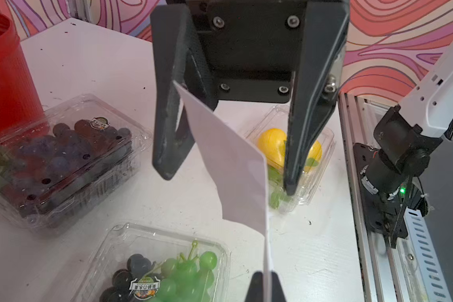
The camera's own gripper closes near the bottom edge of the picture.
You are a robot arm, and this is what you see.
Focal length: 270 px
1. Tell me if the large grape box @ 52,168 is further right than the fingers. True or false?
False.
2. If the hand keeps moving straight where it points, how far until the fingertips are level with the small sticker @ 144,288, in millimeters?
95
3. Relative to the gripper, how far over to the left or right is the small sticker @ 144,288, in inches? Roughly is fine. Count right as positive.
-4
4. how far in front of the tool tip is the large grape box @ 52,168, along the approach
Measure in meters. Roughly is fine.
0.19
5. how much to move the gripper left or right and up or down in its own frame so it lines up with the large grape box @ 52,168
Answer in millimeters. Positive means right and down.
[-236, 74]
